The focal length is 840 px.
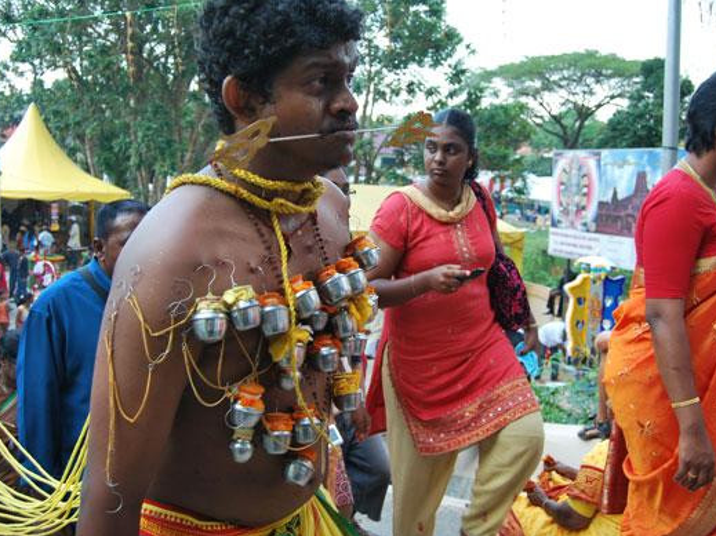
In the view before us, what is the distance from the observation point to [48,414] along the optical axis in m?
3.28

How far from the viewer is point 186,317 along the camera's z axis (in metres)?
1.63

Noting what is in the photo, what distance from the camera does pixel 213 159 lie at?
1.80 metres

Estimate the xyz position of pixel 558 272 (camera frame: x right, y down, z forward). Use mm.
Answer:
(6228, 129, 25935)

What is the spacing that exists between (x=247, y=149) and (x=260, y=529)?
0.88 m

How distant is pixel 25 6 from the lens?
21.5 m

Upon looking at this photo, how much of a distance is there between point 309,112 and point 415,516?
8.56 feet

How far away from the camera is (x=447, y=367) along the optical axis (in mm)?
3873

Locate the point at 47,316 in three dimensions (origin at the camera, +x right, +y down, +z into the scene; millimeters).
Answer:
(-1209, 188, 3301)

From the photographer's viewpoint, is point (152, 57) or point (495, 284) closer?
point (495, 284)

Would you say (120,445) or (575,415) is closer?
(120,445)

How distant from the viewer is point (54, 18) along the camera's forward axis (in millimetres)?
20775

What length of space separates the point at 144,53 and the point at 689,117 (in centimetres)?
2019

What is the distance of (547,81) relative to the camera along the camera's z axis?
37.3m

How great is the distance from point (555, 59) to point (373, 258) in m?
36.4

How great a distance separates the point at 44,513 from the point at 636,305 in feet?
6.64

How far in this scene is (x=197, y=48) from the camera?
2007 millimetres

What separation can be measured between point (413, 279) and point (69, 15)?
19743 mm

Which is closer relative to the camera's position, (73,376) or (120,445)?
(120,445)

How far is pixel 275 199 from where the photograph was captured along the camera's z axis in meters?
1.92

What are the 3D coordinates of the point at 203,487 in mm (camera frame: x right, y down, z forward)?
(-337, 478, 1842)

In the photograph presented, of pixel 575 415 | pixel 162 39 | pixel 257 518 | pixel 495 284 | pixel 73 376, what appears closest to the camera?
pixel 257 518

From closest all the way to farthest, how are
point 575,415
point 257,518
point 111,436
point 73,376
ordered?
1. point 111,436
2. point 257,518
3. point 73,376
4. point 575,415
